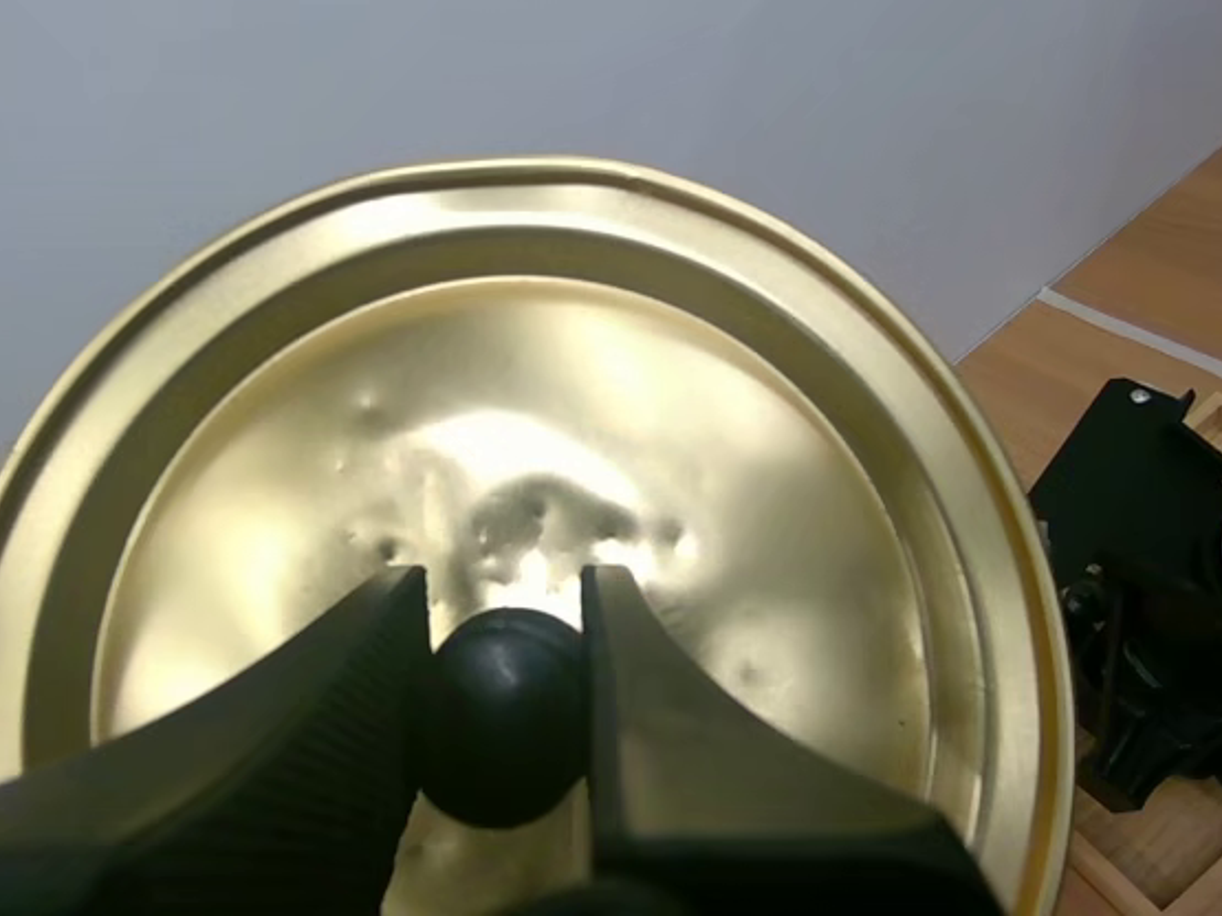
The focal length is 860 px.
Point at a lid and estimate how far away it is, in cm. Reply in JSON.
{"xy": [500, 375], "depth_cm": 15.0}
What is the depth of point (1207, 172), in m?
0.644
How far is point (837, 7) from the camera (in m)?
0.427
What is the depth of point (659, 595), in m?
0.142
